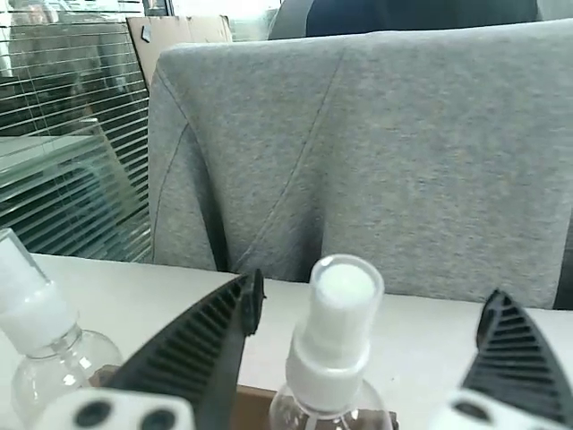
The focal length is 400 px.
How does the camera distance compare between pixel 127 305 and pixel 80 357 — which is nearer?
pixel 80 357

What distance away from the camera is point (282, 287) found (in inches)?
15.40

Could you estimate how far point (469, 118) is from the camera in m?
0.283

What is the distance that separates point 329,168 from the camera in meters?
0.346

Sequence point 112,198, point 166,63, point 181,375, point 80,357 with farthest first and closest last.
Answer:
point 112,198 > point 166,63 > point 80,357 > point 181,375

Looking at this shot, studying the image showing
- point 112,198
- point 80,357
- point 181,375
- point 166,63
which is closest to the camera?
point 181,375

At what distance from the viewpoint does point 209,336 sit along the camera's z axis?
100mm

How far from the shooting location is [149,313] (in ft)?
1.155

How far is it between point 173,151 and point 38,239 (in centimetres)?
68.1

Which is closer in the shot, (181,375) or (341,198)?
(181,375)

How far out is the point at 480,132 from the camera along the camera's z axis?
284mm

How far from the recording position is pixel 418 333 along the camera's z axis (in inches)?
12.36

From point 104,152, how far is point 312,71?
0.905 m

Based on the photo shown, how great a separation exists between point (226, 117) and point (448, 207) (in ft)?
0.674

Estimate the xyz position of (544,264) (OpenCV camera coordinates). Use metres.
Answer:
(0.190, 0.037, 0.307)

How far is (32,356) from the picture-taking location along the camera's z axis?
15.4cm

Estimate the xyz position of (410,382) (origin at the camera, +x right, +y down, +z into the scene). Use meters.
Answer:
(0.079, 0.113, 0.276)

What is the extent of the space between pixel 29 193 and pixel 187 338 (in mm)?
954

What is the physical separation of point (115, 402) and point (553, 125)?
0.293 metres

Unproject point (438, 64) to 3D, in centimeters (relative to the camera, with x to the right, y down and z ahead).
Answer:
(9.6, -10.1, 27.0)

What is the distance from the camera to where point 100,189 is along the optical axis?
1051 millimetres

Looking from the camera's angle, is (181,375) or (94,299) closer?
(181,375)

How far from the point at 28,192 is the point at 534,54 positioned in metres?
0.955
